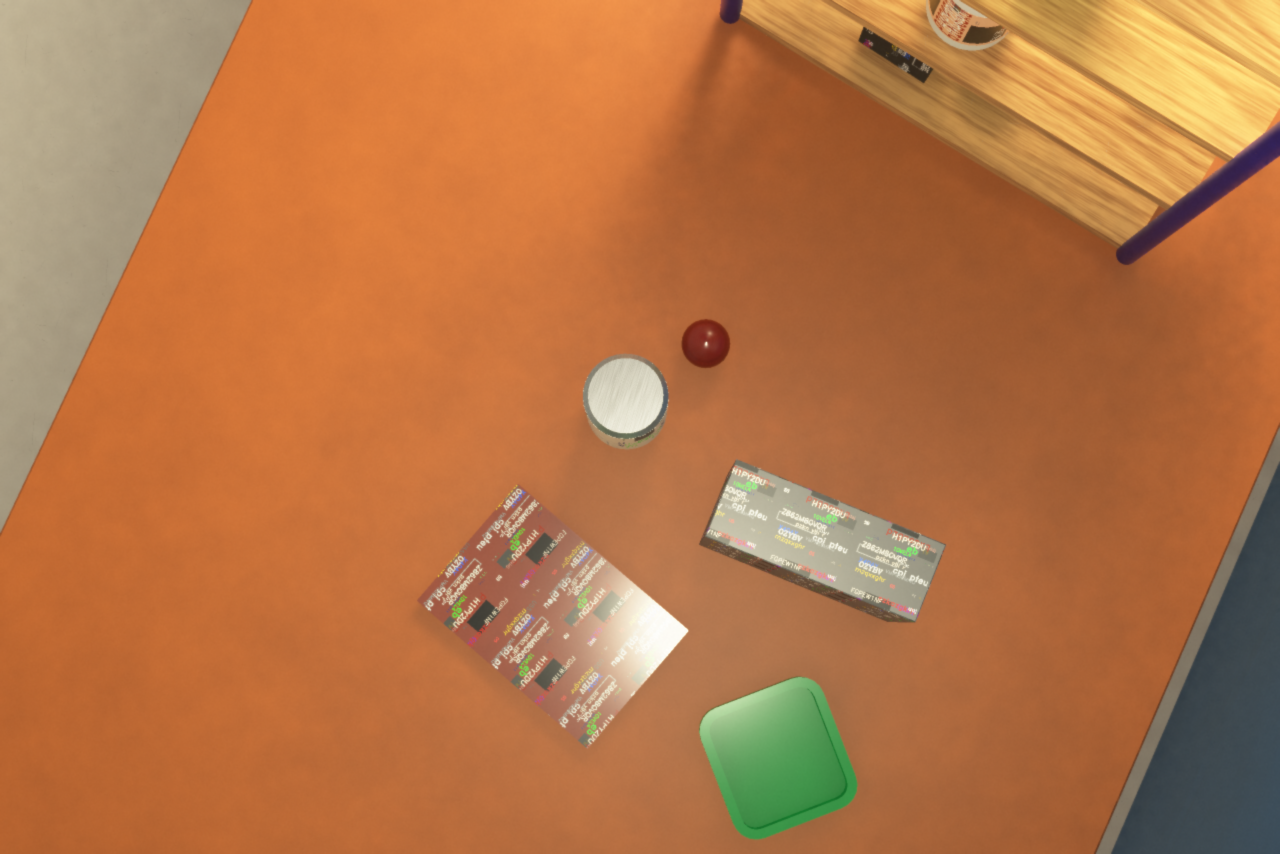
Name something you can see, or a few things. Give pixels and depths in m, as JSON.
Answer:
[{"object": "ball", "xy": [705, 343], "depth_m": 1.926}, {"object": "box", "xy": [822, 544], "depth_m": 1.755}]

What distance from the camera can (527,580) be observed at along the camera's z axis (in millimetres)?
1941

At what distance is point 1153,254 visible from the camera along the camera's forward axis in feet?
6.469

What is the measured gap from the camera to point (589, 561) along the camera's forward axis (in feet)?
6.371

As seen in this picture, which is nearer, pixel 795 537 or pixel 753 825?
pixel 795 537

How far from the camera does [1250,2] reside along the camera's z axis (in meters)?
1.403

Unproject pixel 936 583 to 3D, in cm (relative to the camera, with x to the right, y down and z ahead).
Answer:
(24.2, 12.8, 195.0)

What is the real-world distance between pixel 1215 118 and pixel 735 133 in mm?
498

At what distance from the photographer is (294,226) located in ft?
6.479

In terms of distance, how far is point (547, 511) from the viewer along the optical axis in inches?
76.58

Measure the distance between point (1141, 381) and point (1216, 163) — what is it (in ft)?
0.631

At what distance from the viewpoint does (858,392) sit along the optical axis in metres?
1.963

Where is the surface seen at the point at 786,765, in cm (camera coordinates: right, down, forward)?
(11.8, 27.4, 193.6)

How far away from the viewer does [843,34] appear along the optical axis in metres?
1.969

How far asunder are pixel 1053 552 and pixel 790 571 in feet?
0.984

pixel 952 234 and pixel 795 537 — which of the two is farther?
pixel 952 234

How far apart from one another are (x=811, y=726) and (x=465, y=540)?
0.319m
